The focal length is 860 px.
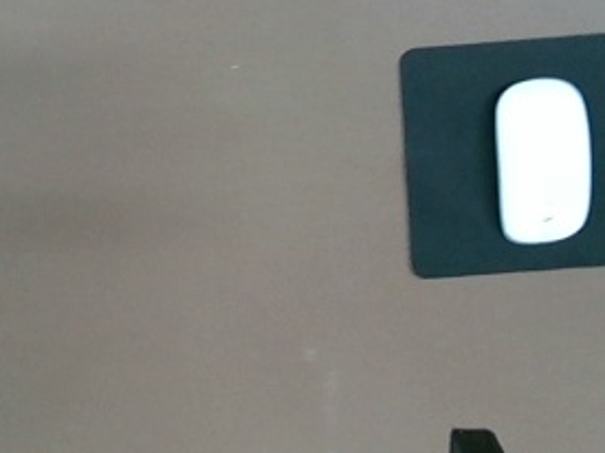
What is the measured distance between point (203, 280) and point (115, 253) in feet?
0.21

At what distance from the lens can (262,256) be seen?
0.61 metres

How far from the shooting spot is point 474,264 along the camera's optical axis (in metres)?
0.61

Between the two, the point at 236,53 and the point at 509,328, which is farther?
the point at 509,328

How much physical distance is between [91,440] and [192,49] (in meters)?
0.31

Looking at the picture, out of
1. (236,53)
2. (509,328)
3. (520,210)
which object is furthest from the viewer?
(509,328)

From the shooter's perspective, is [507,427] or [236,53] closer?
[236,53]

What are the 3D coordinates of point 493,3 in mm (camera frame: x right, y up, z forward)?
(124, 146, 548)

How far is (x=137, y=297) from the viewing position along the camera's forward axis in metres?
0.61

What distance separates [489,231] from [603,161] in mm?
90

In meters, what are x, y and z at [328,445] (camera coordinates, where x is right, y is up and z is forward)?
(0.019, -0.161, 0.660)

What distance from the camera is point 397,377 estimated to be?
641 millimetres

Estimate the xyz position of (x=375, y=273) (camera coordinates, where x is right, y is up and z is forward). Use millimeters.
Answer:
(50, -32, 612)

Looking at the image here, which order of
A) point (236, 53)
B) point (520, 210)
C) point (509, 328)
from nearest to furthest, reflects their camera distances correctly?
point (236, 53)
point (520, 210)
point (509, 328)

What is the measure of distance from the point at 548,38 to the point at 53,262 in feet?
1.22

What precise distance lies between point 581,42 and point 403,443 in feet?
1.04

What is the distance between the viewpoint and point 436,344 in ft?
2.08

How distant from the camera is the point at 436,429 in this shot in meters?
0.66

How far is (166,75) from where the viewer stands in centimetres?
55.9

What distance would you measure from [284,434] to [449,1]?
0.34 metres

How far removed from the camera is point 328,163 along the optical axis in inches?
22.97

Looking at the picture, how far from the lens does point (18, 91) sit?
1.840 feet
